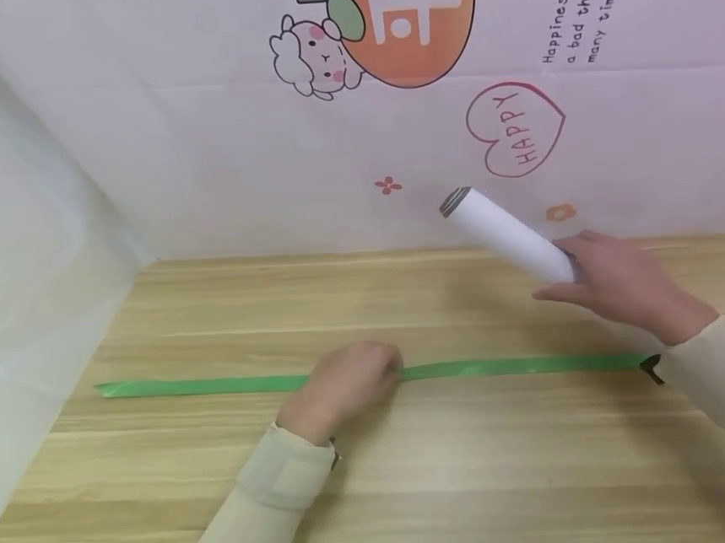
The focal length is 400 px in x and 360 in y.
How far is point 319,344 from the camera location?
0.578 m

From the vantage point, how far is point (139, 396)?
539mm

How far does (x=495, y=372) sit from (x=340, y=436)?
0.197m

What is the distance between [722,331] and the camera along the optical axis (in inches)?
10.46

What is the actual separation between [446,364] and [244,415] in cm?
25.1

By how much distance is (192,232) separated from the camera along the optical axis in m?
0.662

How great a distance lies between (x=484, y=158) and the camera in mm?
487

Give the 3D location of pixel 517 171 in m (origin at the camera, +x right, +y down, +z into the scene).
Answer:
(0.200, -0.144, 0.499)

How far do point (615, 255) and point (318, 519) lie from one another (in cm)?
41.2

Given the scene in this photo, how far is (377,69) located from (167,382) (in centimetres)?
47.2

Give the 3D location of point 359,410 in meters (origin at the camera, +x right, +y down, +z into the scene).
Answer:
(-0.002, 0.148, 0.386)

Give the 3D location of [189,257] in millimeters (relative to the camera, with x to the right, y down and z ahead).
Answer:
(-261, -23, 663)

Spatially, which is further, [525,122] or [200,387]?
[200,387]

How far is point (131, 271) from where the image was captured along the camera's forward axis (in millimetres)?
674

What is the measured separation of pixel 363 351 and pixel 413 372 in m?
0.089

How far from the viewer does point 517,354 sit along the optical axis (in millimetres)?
503

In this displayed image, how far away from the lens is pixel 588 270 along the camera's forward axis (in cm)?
35.2

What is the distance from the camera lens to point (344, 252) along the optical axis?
620 millimetres

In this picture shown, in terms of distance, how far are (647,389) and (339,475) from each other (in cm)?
36.7
